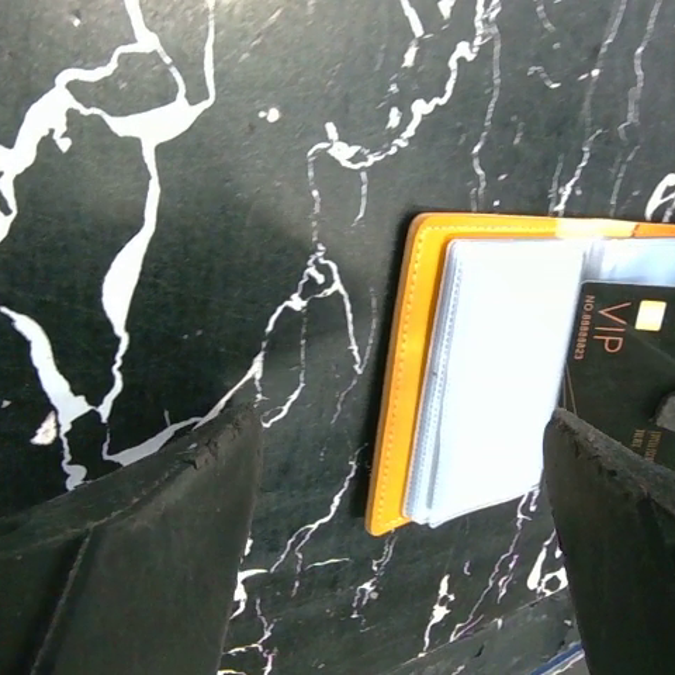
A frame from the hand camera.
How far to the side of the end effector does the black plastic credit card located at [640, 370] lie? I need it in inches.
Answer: right 3.3 in
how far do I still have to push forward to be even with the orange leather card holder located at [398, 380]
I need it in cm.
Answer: about 2.4 cm
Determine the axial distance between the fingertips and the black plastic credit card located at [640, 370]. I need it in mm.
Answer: about 49 mm
